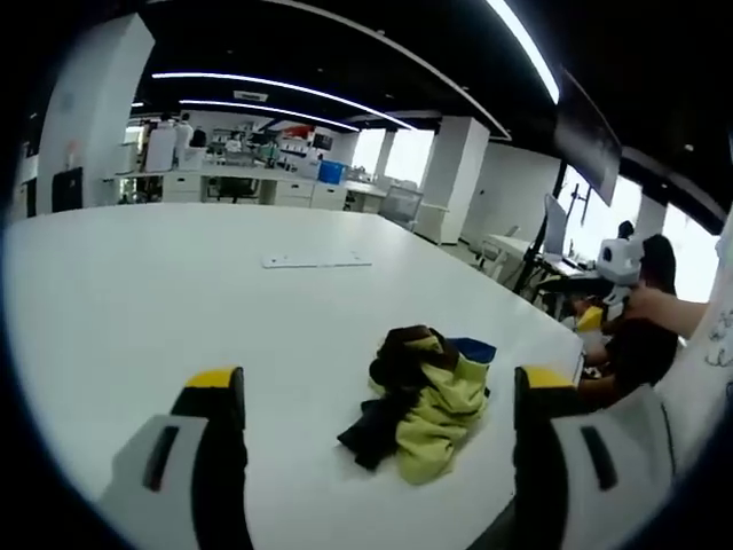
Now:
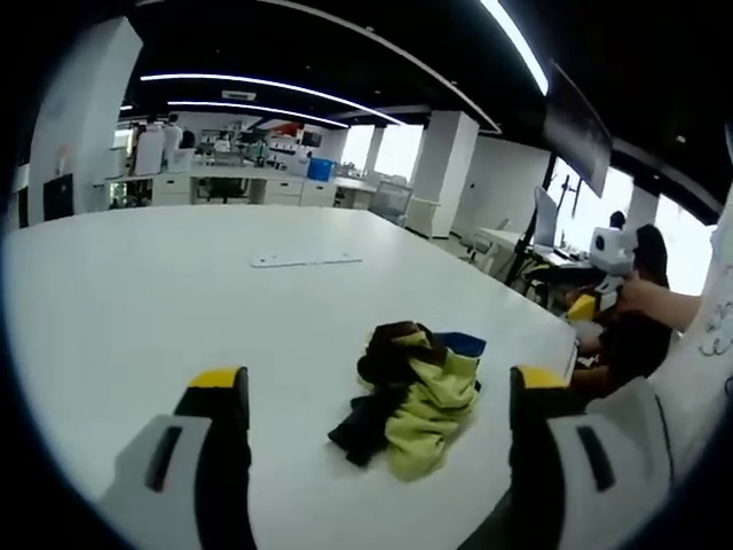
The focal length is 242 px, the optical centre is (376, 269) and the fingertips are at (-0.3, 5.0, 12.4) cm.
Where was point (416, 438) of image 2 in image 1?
[426, 442]
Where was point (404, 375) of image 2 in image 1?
[416, 379]
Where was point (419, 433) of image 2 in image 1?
[429, 438]
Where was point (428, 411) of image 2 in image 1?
[439, 416]
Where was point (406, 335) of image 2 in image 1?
[418, 339]
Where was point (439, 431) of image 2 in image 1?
[448, 436]
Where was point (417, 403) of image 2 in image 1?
[428, 408]
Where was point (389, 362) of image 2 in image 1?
[401, 366]
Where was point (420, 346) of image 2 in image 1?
[433, 351]
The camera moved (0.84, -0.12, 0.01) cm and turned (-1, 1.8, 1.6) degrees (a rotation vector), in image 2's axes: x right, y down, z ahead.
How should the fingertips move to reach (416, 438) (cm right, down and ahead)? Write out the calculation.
Match in image 1: (426, 442)
Lens distortion: too large to triangulate
Depth: about 19.6 cm
Right of the camera: about 4.0 cm
Down from the camera: about 16.9 cm
From the fingertips = (right, down, depth) - fingertips = (4.0, 16.9, 19.6) - (-0.3, 5.0, 12.4) = (4.3, 11.9, 7.2) cm
Between the fingers? no
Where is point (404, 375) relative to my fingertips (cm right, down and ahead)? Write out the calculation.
Match in image 1: (416, 379)
Lens distortion: small
Without the rotation = (416, 379) rotated by (1, -1.8, -1.6) degrees = (411, 372)
Disparity in x = 411 - 404 = 7 px, too small to triangulate
Depth: about 24.5 cm
Right of the camera: about 3.1 cm
Down from the camera: about 11.6 cm
From the fingertips = (right, down, depth) - fingertips = (3.1, 11.6, 24.5) - (-0.3, 5.0, 12.4) = (3.4, 6.6, 12.1) cm
Between the fingers? no
